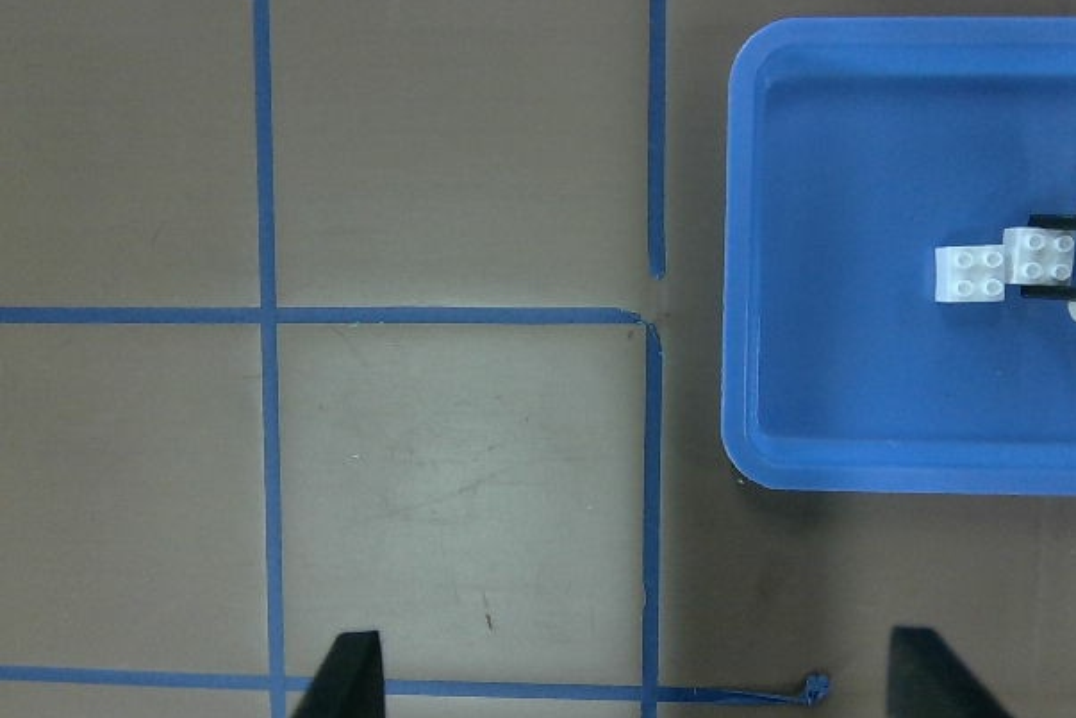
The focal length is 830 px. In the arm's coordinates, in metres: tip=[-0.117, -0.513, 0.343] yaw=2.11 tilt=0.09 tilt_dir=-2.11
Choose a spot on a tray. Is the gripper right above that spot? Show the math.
Tray: at (857, 159)
Spot straight below the gripper: (624, 412)
Offset right in the picture ≈ 0.141 m
Offset up in the picture ≈ 0.150 m
Picture right, in the arm's axes = (cos(yaw), sin(yaw)) = (cos(2.11), sin(2.11)) = (-0.513, 0.858)
Picture up, in the arm's axes = (-sin(yaw), cos(yaw)) = (-0.858, -0.513)
Move = offset right × picture right + offset up × picture up = 0.141 × (-0.513, 0.858) + 0.150 × (-0.858, -0.513) = (-0.201, 0.044) m
New position = tip + move = (-0.117, -0.513) + (-0.201, 0.044) = (-0.318, -0.469) m
Length of the move = √((-0.201)² + 0.044²) = 0.206 m
Lined up (within 0.02 m)? 0.206 ≥ 0.02, so no
